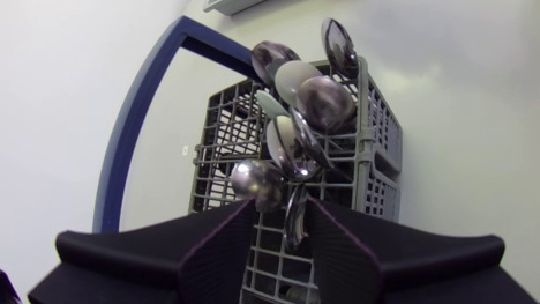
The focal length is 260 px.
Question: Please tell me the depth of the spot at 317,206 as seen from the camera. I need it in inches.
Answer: Estimated at 3.6 in.

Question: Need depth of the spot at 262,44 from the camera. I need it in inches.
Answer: 6.1 in.

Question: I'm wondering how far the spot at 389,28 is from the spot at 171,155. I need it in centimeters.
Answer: Close to 44.2 cm.

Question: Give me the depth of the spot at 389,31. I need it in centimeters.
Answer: Maybe 26.3 cm.

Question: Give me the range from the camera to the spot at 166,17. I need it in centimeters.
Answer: I'd say 71.4 cm.

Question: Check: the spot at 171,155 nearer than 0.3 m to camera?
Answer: no

